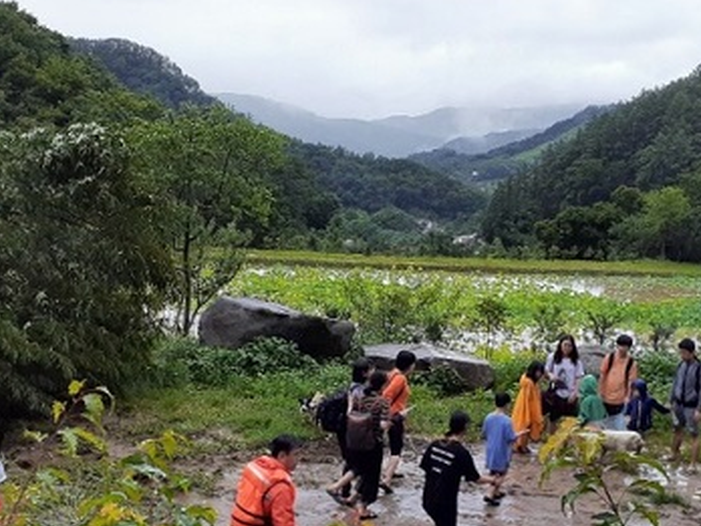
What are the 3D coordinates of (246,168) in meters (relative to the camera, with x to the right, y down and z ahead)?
(-2.36, -2.15, 21.13)

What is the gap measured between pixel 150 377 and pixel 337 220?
170 feet

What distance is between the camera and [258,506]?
5279 mm

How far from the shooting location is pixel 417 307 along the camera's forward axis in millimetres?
19195

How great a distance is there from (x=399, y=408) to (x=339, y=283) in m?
19.3

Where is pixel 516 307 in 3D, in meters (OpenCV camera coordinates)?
(4.99, 1.33, 26.49)

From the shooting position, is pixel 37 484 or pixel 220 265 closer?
pixel 37 484

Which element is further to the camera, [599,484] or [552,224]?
[552,224]

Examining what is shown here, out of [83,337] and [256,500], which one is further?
[83,337]

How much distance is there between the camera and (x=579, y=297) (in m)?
29.4

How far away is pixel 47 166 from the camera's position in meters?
13.1

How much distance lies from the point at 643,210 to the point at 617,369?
4844 centimetres

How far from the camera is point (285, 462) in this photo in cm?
550

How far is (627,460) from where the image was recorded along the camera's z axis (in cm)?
208

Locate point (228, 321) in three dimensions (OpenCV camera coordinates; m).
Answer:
(-2.24, 1.10, 16.77)

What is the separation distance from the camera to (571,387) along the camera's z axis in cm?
1141

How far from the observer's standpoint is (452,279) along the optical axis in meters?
36.2

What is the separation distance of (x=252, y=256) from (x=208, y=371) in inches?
966

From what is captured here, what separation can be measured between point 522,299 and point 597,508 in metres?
18.5

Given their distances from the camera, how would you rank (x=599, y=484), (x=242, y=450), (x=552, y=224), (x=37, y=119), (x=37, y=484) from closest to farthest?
(x=599, y=484)
(x=37, y=484)
(x=242, y=450)
(x=37, y=119)
(x=552, y=224)

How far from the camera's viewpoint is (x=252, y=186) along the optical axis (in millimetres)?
21148

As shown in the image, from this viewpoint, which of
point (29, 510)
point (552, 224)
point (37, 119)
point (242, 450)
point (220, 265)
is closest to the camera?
point (29, 510)

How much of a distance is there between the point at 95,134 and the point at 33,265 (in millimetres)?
2088
